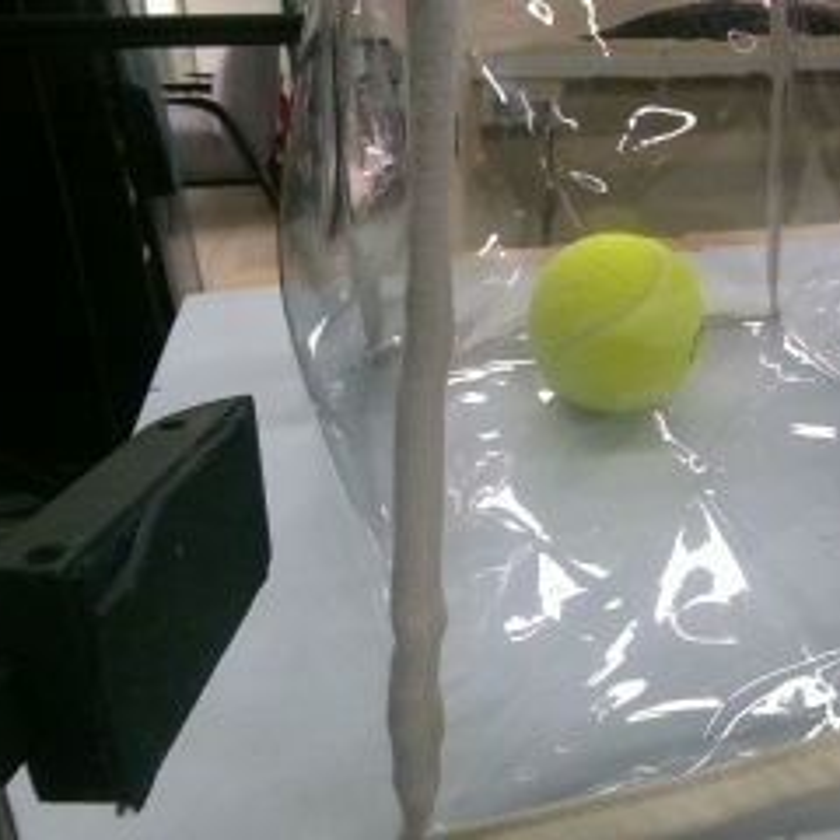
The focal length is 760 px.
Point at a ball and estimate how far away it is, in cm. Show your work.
Pixel: (617, 320)
Endpoints: (617, 232), (617, 411)
Span in the image = 411 - 232 = 179 px
Actual span ≈ 6.6 cm
Distance from the camera = focal length * actual span / span in the image = 760 * 6.6 / 179 = 28.0 cm
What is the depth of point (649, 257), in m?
0.276
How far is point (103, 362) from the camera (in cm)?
101.4
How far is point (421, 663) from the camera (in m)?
0.120
